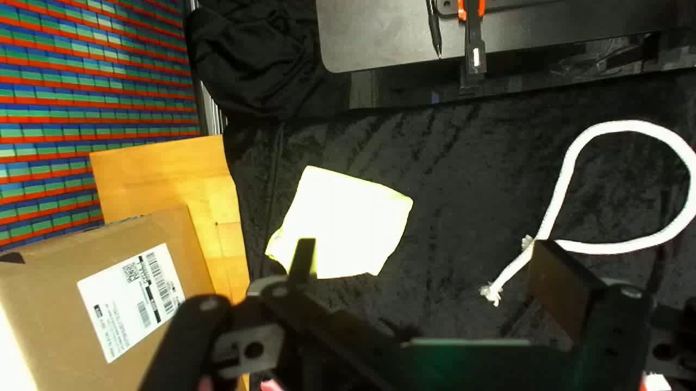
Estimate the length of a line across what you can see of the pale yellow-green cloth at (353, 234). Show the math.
Physical size ≈ 17.0 cm
Opposite edges: (288, 212), (395, 248)
Apparent size = √((395 − 288)² + (248 − 212)²) = 113 px
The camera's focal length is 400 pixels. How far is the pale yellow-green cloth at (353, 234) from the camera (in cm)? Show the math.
Distance = focal length × physical size ÷ apparent size = 400 × 17.0 ÷ 113 = 60.2 cm
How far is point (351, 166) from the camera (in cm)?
59.6
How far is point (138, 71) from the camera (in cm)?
117.7
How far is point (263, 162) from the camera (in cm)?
62.3
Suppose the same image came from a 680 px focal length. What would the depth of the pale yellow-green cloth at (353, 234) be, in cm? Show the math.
Distance = focal length × physical size ÷ apparent size = 680 × 17.0 ÷ 113 = 102.3 cm
